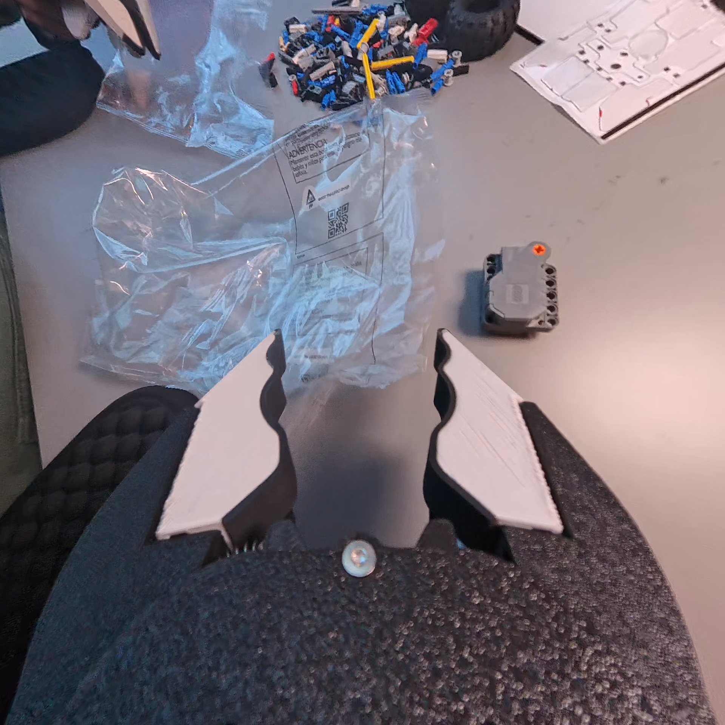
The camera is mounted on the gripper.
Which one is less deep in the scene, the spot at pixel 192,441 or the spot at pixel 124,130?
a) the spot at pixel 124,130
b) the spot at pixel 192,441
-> b
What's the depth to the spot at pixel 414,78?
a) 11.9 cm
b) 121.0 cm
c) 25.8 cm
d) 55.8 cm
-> c
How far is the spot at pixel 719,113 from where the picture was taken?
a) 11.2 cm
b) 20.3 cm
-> b
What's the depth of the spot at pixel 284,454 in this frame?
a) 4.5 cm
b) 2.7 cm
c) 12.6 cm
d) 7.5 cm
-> d
